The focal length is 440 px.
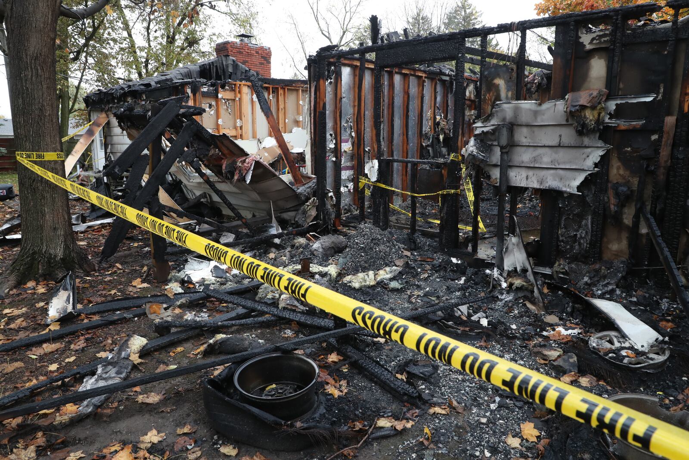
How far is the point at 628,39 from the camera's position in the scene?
4742mm

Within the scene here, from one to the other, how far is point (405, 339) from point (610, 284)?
4.12 meters

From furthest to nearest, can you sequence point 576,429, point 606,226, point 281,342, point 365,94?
point 365,94 > point 606,226 > point 281,342 > point 576,429

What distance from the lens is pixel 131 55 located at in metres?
22.2

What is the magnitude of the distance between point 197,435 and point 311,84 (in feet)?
21.9

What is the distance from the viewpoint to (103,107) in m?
16.5

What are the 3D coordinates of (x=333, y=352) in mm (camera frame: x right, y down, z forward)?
(-96, 1113, 4047)

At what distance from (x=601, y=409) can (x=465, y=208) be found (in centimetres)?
963

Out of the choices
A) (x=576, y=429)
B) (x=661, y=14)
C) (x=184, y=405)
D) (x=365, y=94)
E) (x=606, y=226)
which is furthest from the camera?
(x=661, y=14)

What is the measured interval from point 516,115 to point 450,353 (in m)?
4.46

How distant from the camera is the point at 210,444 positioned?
2.98m

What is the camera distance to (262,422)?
112 inches

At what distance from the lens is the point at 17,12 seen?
580cm

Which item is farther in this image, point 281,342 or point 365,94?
point 365,94

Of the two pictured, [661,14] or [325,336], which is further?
[661,14]

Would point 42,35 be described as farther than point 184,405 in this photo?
Yes

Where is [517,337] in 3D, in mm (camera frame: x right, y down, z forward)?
(1708, 1057, 4383)

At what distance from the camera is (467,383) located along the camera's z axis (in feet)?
11.8

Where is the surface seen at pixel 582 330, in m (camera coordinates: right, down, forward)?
(2.40, 1.01, 4.47)

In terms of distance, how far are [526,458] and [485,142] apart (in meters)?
3.97

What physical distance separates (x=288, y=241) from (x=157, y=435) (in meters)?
4.83

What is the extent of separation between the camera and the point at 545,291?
521cm

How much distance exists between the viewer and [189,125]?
249 inches
